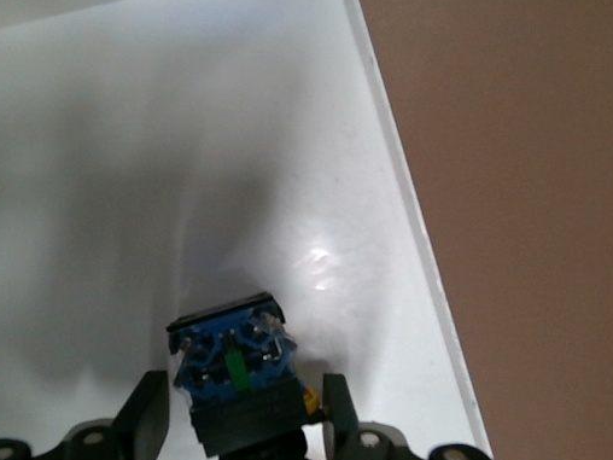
Tell me if the drawer floor located at x=71, y=179 is beyond 6 cm from the camera. (Y/N)
Y
Tell me if the spot at pixel x=60, y=79 is beyond 6 cm from the camera. (Y/N)
Y
Tell me if the spot at pixel x=58, y=312 is beyond 13 cm from the camera. (Y/N)
Y
Tell me if the spot at pixel x=70, y=257 is beyond 20 cm from the camera. (Y/N)
N
Tell me if the spot at pixel x=447, y=6 is beyond 58 cm from the camera. (Y/N)
N
Tell me if the spot at pixel x=98, y=353 is beyond 30 cm from the camera. (Y/N)
N
Along the viewing direction, how far away is the spot at pixel x=333, y=92?
The spot at pixel x=333, y=92 sits about 16.8 cm away.
